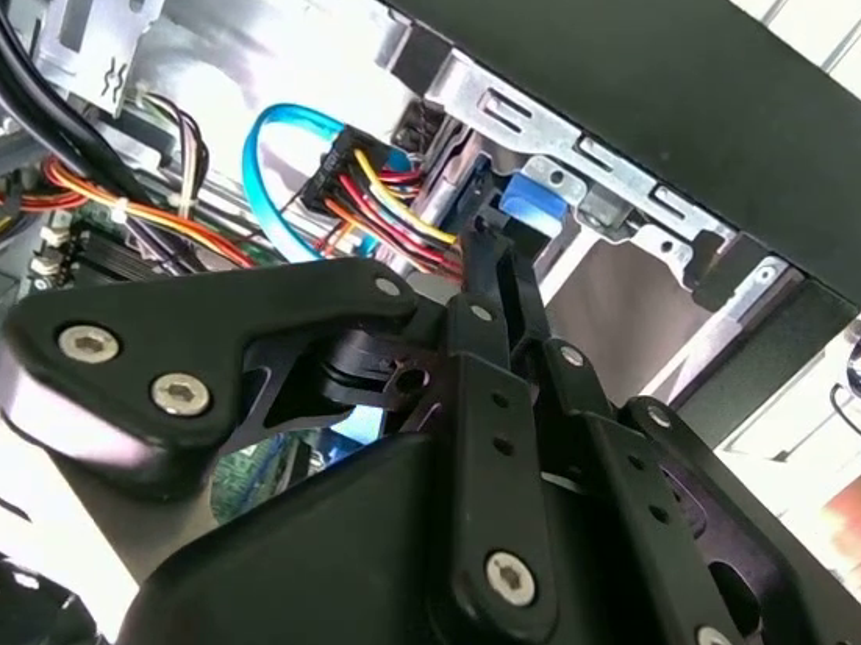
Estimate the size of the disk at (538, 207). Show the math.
True span: about 1.7 cm
Endpoints: (505, 188), (563, 222)
Span in the image = sqrt((563 - 505)^2 + (222 - 188)^2) = 67 px
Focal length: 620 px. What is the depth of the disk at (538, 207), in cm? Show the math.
Distance = focal length * true span / span in the image = 620 * 1.7 / 67 = 15.7 cm
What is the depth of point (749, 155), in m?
0.136
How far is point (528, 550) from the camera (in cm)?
6.8
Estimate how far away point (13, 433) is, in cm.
6.8
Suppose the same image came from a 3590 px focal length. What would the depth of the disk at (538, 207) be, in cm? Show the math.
Distance = focal length * true span / span in the image = 3590 * 1.7 / 67 = 91.1 cm
